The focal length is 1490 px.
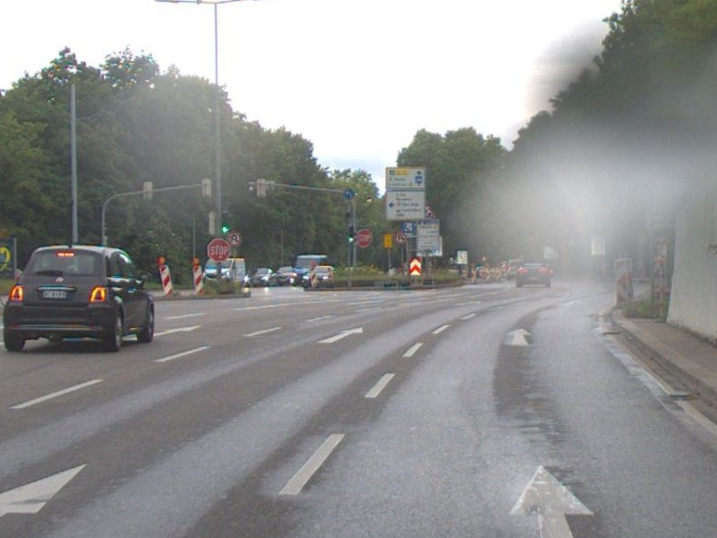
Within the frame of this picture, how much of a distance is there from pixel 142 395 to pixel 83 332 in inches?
230

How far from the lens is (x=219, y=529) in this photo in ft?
27.4

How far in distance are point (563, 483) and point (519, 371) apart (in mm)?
8988

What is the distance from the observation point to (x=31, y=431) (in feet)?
41.4

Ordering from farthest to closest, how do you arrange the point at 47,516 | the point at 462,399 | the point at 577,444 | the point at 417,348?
the point at 417,348, the point at 462,399, the point at 577,444, the point at 47,516

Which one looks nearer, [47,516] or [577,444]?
[47,516]

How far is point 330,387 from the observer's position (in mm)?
16485

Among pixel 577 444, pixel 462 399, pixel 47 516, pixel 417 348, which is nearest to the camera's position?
pixel 47 516

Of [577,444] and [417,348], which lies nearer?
[577,444]

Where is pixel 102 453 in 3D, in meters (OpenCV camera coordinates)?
(-1.90, 1.30, 11.39)

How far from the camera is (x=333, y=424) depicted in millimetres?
13091

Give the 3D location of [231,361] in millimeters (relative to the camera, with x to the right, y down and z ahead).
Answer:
(-1656, 1169, 20016)

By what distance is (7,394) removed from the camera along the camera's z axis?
1574cm

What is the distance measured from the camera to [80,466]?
35.0 feet

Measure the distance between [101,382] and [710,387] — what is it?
671 centimetres

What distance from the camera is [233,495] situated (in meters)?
9.38

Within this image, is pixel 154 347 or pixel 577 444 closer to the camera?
pixel 577 444

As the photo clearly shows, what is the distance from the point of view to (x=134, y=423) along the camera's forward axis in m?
13.2

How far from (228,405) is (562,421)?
3426mm

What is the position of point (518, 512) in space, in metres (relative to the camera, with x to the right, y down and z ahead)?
(0.93, 1.35, 8.64)

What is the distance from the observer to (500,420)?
13.2 m

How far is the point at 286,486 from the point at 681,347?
40.1 ft

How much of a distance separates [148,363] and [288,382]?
3.12 meters
